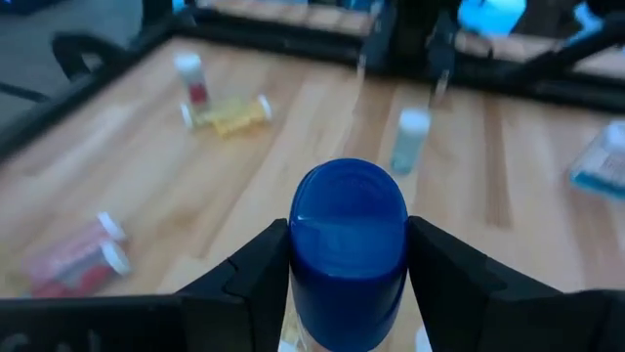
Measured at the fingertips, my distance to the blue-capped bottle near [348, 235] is 13mm.
